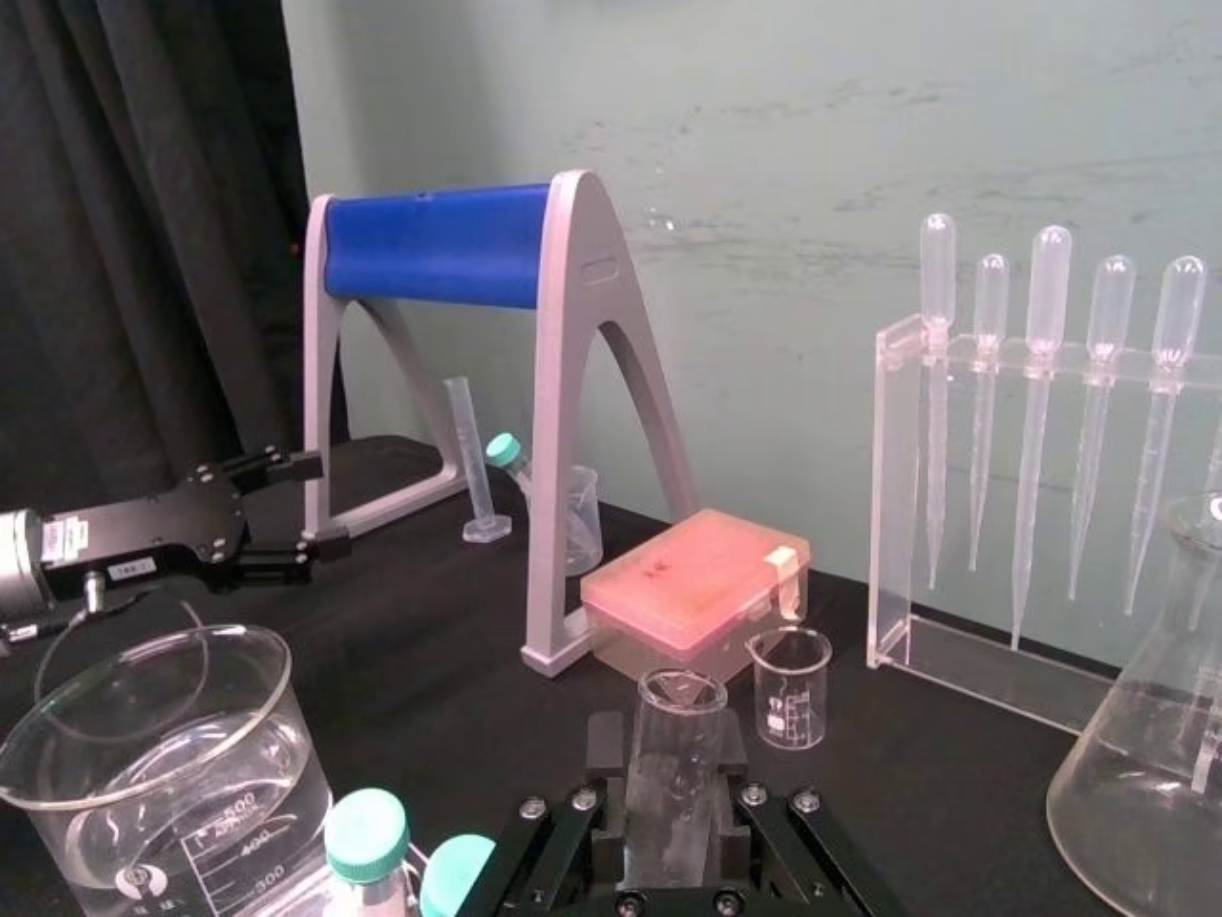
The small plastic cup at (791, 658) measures 3.4 cm across.
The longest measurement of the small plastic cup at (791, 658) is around 6.0 cm.
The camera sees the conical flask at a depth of 29.6 cm.
